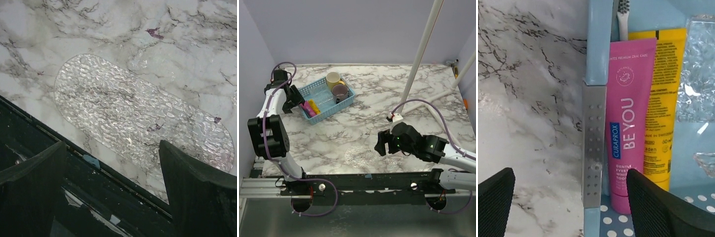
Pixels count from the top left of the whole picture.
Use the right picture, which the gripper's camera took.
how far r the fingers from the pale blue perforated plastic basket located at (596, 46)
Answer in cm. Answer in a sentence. The gap between the jaw tips and the pale blue perforated plastic basket located at (596, 46) is about 7.1cm.
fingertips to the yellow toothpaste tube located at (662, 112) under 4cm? No.
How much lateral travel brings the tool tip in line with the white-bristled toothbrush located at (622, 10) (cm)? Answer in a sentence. The lateral move that lines the hand up with the white-bristled toothbrush located at (622, 10) is 3.6cm right.
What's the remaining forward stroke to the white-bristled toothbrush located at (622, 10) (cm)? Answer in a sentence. Projected onto the approach axis, the distance from the fingertips to the white-bristled toothbrush located at (622, 10) comes to 10.5cm.
